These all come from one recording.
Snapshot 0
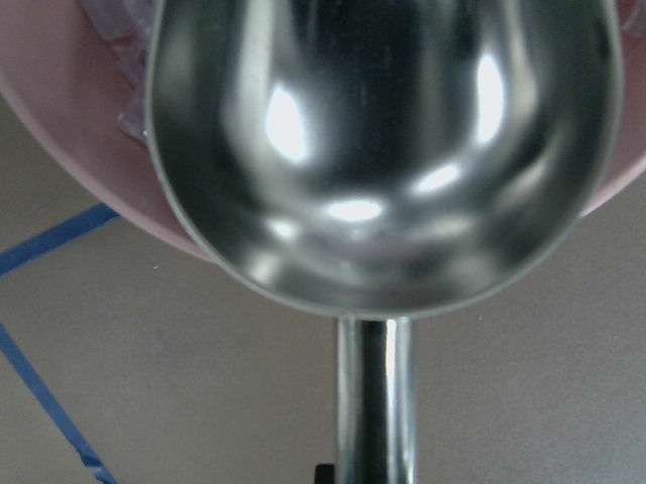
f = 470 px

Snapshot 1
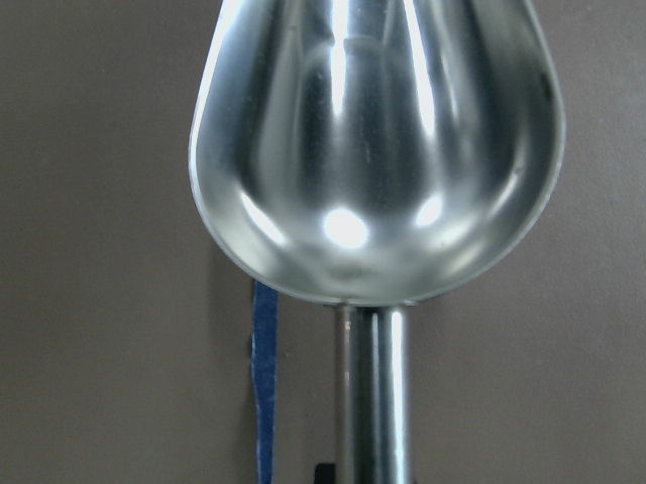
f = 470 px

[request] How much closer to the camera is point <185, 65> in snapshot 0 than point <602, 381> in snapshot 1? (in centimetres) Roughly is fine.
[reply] 8
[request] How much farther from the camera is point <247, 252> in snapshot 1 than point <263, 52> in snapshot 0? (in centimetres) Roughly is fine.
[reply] 3
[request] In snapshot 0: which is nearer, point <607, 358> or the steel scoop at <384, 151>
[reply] steel scoop at <384, 151>
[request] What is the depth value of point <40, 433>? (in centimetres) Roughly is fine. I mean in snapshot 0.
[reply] 27
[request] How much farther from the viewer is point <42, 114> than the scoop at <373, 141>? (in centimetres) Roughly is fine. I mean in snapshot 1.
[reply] 6
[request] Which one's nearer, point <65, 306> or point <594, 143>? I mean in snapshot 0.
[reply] point <594, 143>
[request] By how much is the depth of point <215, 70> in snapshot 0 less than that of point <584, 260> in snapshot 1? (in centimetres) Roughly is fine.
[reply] 9
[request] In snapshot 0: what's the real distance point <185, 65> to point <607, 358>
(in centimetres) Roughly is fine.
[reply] 24
